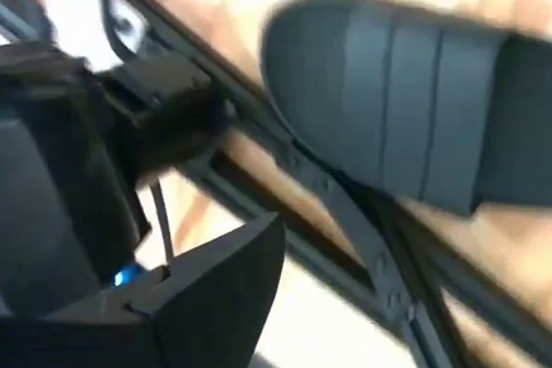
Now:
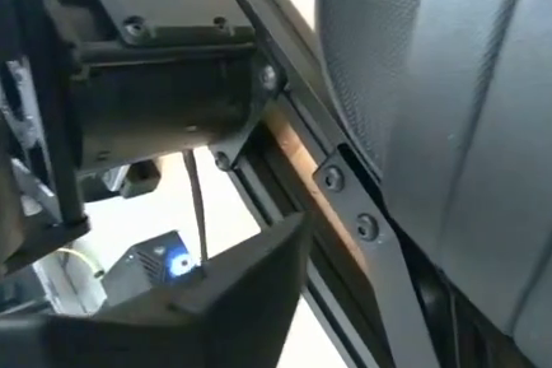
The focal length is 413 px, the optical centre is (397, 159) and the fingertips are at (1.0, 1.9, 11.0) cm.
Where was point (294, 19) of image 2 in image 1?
[231, 69]
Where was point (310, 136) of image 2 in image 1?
[270, 139]
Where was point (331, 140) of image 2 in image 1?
[284, 139]
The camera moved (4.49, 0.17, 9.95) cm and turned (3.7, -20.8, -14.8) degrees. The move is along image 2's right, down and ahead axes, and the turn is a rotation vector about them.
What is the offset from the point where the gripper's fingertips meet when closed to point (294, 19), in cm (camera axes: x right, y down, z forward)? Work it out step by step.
Match in image 1: (231, 69)
Lens distortion: small
With the camera's turn undone = (231, 69) rotated by (-3.7, 20.8, 14.8) degrees = (411, 84)
Disparity in x = 411 − 294 = 117 px
Pixels from centre = 411 − 397 = 14 px
Depth = (focal length × move right − pixels from centre × move ahead) ÷ disparity = (413 × 4.49 − 14 × 9.95) ÷ 117 = (1854.37 − 139.3) ÷ 117 = 1715.07 ÷ 117 = 14.7 cm
Right of the camera = (x − centre x) × depth ÷ focal length = (294 − 397) × 14.7 ÷ 413 = -3.7 cm
Down from the camera = (y − centre y) × depth ÷ focal length = (19 − 159) × 14.7 ÷ 413 = -5.0 cm
Offset = (right, down, depth) − fingertips = (-3.7, -5.0, 14.7) − (1.0, 1.9, 11.0) = (-4.7, -6.9, 3.7) cm
Would the fingertips close on that exact spot? no
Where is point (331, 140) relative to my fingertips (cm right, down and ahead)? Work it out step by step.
Match in image 1: (284, 139)
Lens distortion: small
With the camera's turn undone = (284, 139) rotated by (-3.7, 20.8, 14.8) degrees = (440, 158)
Disparity in x = 440 − 331 = 109 px
Pixels from centre = 440 − 397 = 43 px
Depth = (focal length × move right − pixels from centre × move ahead) ÷ disparity = (413 × 4.49 − 43 × 9.95) ÷ 109 = (1854.37 − 427.85) ÷ 109 = 1426.52 ÷ 109 = 13.1 cm
Right of the camera = (x − centre x) × depth ÷ focal length = (331 − 397) × 13.1 ÷ 413 = -2.1 cm
Down from the camera = (y − centre y) × depth ÷ focal length = (140 − 159) × 13.1 ÷ 413 = -0.6 cm
Offset = (right, down, depth) − fingertips = (-2.1, -0.6, 13.1) − (1.0, 1.9, 11.0) = (-3.1, -2.5, 2.1) cm
Would the fingertips close on that exact spot? no
